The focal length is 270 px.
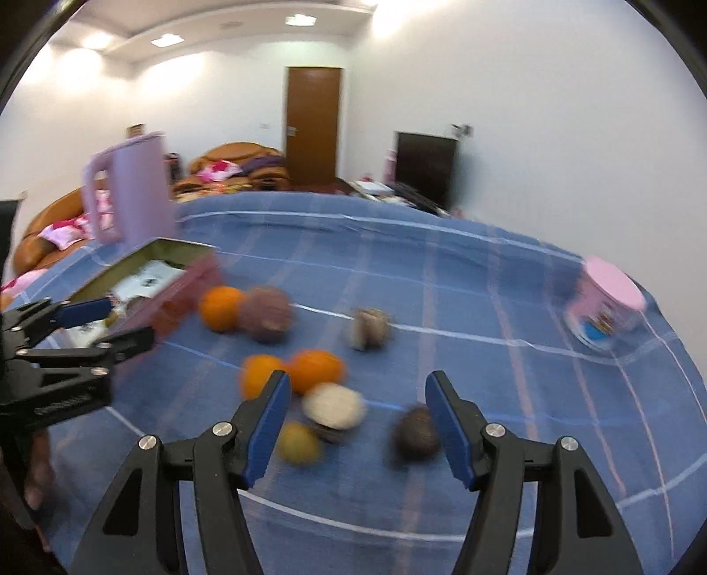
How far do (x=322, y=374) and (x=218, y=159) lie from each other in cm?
387.0

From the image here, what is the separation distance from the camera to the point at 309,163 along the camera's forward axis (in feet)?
12.514

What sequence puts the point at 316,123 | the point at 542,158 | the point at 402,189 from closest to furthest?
the point at 542,158, the point at 402,189, the point at 316,123

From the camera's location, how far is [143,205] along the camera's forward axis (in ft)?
1.086

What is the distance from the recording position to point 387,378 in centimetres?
20.5

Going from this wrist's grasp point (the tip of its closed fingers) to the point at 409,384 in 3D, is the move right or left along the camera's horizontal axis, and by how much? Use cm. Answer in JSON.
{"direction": "right", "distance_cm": 4.0}

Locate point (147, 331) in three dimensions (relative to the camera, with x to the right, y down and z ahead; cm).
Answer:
(-13.7, 1.8, 13.8)

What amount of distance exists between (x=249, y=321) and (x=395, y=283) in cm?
17.8

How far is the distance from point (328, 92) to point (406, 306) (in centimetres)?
440.3

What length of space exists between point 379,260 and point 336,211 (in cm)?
10.2

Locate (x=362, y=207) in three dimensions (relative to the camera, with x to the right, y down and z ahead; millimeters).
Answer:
(9, -142, 379)

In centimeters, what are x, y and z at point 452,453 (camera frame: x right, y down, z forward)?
(3.1, 4.8, 7.4)

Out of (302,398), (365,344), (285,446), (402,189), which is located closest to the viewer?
(285,446)

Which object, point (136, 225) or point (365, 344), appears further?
point (136, 225)

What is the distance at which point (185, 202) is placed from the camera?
17.95 inches

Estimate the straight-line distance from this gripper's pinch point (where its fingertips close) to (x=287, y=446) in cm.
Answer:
5.9

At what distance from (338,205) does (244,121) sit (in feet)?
13.334

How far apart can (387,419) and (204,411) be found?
0.131 metres

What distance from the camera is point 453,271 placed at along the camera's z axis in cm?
33.7

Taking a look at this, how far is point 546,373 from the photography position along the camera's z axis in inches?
8.13

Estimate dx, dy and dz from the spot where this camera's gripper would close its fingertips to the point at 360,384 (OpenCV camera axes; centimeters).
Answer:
(0.2, 2.4, 7.1)

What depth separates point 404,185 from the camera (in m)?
1.864

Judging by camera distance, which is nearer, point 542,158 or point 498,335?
point 498,335

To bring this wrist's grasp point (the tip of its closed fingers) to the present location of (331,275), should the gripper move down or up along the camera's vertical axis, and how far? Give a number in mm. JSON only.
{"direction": "up", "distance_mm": 72}

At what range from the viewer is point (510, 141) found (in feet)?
3.303

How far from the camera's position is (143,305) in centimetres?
18.6

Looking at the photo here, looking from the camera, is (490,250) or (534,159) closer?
(490,250)
